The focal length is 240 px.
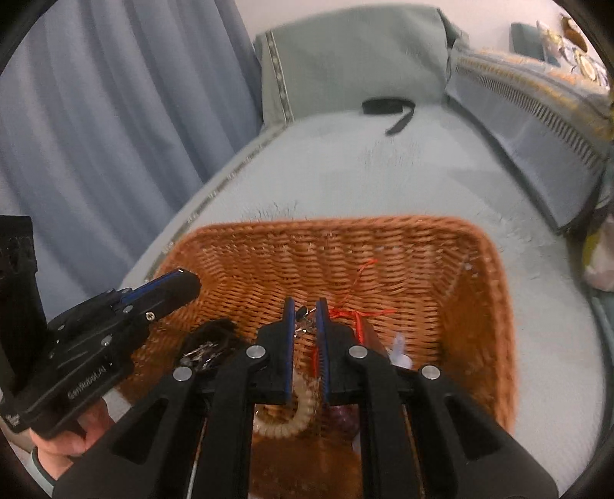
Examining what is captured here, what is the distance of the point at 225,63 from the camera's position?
0.701 m

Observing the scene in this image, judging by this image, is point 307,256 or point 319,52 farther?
point 319,52

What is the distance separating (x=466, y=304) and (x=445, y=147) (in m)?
0.383

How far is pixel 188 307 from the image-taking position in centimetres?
21.9

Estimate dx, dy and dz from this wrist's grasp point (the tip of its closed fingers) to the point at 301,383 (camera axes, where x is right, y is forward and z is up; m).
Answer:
(-0.004, 0.001, -0.047)

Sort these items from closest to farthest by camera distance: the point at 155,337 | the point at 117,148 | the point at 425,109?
1. the point at 155,337
2. the point at 117,148
3. the point at 425,109

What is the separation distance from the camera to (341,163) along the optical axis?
1.329ft

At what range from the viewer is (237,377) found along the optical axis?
6.5cm

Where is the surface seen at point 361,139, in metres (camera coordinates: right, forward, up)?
(0.125, 0.479, 0.247)

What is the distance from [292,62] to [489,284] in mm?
982

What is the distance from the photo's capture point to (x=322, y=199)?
0.331 m

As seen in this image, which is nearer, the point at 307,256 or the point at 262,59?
the point at 307,256

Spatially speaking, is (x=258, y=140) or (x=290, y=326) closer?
(x=290, y=326)

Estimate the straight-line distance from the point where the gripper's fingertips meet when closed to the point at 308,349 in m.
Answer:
0.050

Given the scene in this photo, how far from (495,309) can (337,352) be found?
3.67 inches

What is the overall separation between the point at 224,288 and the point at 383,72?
86.4 centimetres

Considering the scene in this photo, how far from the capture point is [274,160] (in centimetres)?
51.8

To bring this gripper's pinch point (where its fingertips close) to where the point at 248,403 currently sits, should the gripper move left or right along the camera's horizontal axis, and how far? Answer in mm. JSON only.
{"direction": "left", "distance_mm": 18}

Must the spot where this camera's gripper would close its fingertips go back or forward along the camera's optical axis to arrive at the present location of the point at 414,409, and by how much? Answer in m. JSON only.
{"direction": "back", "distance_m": 0.070}

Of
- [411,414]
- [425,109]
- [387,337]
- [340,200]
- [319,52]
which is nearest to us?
[411,414]

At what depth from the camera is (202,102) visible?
23.25 inches

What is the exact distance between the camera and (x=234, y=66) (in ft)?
2.440

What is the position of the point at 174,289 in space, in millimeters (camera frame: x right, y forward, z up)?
(-76, 122, -23)

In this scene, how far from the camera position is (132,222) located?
0.500 meters

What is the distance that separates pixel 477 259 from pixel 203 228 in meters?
0.250

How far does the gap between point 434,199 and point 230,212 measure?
1.038 ft

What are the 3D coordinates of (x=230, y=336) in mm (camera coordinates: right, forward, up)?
(-53, 153, -61)
